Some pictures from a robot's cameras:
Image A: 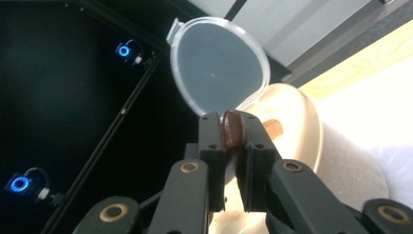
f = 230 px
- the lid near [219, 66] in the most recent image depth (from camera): 29 cm
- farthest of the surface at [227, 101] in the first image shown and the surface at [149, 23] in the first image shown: the surface at [149, 23] in the first image shown
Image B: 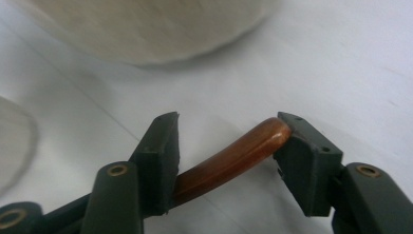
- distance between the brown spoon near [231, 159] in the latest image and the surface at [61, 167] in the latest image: 10 cm
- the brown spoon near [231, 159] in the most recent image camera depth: 8 cm
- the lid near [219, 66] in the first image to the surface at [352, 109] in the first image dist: 22 cm
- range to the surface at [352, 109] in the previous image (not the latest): 35 cm
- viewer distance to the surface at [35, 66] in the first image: 117 cm
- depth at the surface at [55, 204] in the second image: 12 cm
